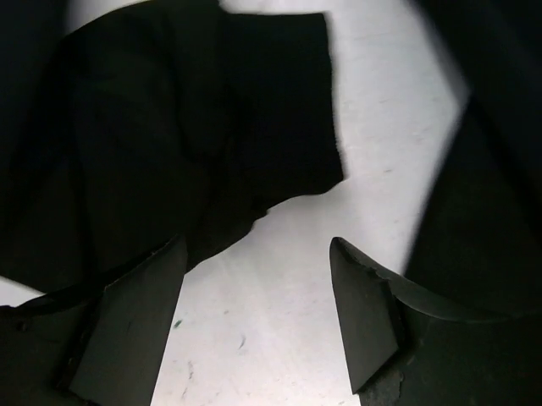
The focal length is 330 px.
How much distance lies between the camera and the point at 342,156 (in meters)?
0.182

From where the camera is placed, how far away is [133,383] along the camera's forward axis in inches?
3.71

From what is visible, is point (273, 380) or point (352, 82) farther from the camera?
point (273, 380)

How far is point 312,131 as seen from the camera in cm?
17.6

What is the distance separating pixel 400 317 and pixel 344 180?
0.406 ft

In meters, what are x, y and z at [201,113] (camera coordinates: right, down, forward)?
(-0.036, -0.050, 0.174)

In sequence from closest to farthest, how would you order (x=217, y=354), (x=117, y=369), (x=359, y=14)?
(x=117, y=369), (x=359, y=14), (x=217, y=354)

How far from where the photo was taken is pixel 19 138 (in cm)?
17.3

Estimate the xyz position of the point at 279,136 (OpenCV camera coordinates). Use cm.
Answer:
(0.4, -3.8, 17.8)

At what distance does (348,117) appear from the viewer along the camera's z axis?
0.176 metres

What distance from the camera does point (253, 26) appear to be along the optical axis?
15.9cm

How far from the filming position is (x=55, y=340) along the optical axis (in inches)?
2.37

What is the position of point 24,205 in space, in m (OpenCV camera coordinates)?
(-0.142, -0.001, 0.188)

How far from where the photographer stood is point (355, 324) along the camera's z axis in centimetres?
10.6

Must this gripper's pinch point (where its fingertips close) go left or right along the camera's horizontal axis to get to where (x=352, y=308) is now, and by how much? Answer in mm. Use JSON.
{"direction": "right", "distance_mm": 33}

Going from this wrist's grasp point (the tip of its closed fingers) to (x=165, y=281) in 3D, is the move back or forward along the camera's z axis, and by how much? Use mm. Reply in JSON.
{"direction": "back", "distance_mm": 29}

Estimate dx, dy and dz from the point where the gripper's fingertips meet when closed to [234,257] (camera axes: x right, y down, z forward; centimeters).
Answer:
(-1.6, 1.4, 5.4)

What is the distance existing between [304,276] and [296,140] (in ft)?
0.277

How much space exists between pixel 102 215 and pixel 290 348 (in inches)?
5.85

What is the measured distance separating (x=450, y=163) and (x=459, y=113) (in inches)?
1.06

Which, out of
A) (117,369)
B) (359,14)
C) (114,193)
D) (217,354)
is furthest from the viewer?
(217,354)

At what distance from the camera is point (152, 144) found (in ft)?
0.590

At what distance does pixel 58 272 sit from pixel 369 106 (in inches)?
8.14

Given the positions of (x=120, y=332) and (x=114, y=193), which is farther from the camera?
(x=114, y=193)

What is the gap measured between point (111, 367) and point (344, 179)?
14.4 cm

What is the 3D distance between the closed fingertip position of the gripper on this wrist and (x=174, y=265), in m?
0.037
